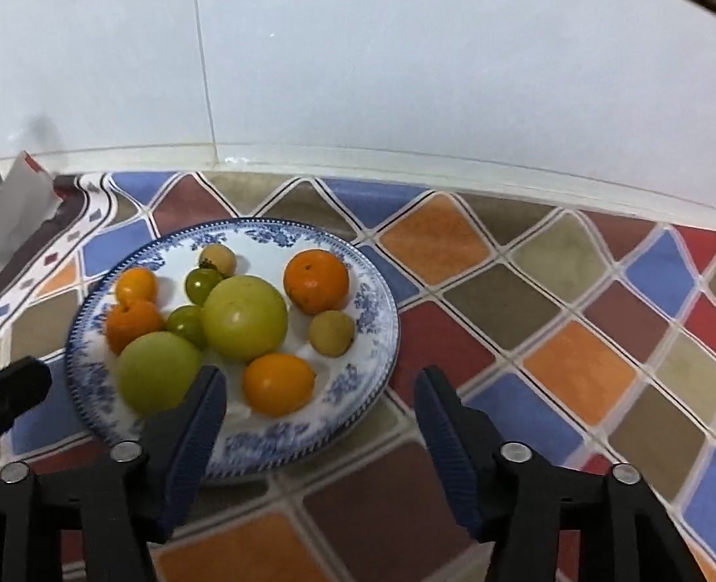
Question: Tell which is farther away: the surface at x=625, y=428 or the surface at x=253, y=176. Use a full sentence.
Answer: As for the surface at x=625, y=428 and the surface at x=253, y=176, the farther away is the surface at x=253, y=176.

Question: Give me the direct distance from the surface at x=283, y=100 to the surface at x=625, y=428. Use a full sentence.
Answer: Between the surface at x=283, y=100 and the surface at x=625, y=428, the distance is 14 inches.

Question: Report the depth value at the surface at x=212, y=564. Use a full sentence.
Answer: The picture puts the surface at x=212, y=564 at a depth of 6 inches.

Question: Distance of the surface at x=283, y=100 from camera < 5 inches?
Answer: No

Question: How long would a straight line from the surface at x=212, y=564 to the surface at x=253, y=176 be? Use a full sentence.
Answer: The surface at x=212, y=564 and the surface at x=253, y=176 are 11 inches apart.

